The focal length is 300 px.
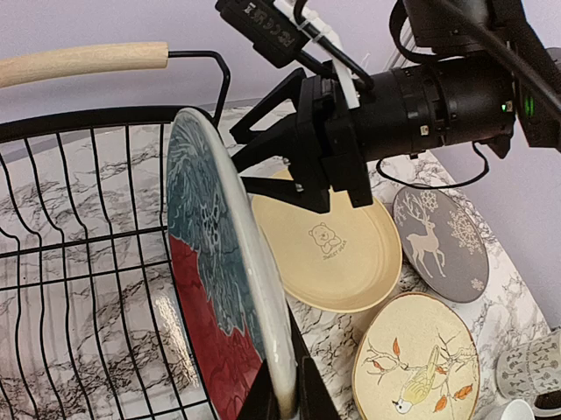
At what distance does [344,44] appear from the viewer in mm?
502

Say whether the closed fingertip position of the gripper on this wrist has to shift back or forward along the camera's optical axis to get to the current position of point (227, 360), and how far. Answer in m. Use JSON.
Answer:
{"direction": "forward", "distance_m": 0.048}

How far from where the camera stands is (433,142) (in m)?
0.17

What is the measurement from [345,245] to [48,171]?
39.3 cm

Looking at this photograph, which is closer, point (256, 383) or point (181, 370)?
point (256, 383)

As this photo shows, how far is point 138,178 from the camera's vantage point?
1.076 ft

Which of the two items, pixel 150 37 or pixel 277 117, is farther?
pixel 277 117

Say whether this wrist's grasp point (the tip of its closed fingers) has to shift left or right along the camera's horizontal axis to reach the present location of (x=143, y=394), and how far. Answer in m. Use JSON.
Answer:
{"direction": "left", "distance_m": 0.128}

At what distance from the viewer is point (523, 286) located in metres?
0.46

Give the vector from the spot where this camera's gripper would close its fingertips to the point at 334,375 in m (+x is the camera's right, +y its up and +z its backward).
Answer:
(0.049, -0.113, -0.181)

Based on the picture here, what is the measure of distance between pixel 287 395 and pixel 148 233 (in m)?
0.27

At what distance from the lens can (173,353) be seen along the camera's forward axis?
0.24m

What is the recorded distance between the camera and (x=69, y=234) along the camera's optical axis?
0.26m

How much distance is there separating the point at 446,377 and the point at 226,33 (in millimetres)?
552

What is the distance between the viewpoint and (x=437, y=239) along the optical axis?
1.405 feet

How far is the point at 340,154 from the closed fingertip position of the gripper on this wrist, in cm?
10.8

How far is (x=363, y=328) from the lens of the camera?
1.033ft

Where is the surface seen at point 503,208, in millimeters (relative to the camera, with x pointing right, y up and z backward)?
(459, 16, -509)

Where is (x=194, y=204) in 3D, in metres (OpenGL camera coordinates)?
(-0.051, 0.007, -0.160)

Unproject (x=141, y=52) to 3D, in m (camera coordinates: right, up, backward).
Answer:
(-0.089, 0.101, -0.148)

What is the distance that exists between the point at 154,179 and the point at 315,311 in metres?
0.24

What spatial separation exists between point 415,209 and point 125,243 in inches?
16.23

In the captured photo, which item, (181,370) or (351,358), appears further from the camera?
(351,358)

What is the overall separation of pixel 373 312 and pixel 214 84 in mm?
407

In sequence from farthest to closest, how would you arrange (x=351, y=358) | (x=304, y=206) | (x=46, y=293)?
(x=351, y=358)
(x=46, y=293)
(x=304, y=206)

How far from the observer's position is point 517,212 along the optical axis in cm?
48.5

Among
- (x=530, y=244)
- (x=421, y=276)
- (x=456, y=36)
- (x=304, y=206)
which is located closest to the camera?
(x=456, y=36)
